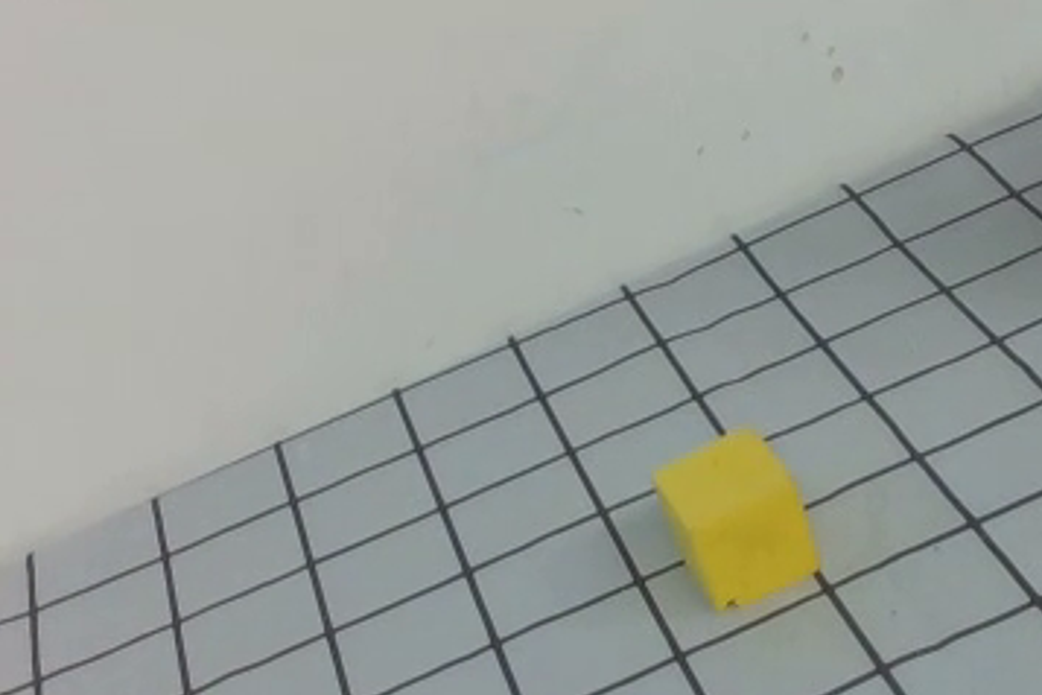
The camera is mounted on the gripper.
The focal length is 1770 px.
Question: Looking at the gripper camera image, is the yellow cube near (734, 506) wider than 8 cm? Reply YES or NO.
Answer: NO

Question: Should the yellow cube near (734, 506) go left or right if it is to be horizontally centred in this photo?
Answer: left

